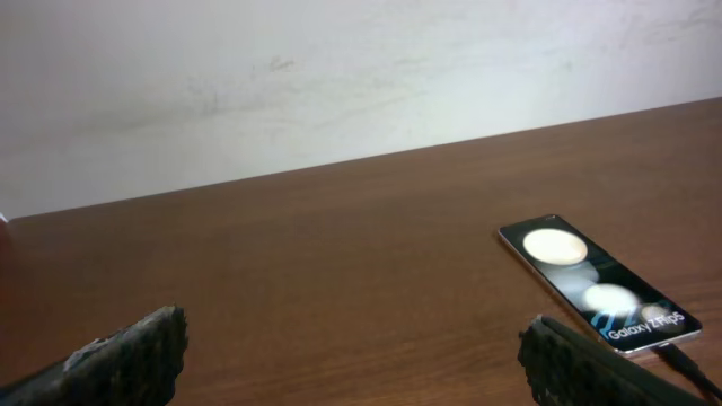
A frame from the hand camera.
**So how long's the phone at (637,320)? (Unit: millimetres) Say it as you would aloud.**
one hundred sixty-four millimetres

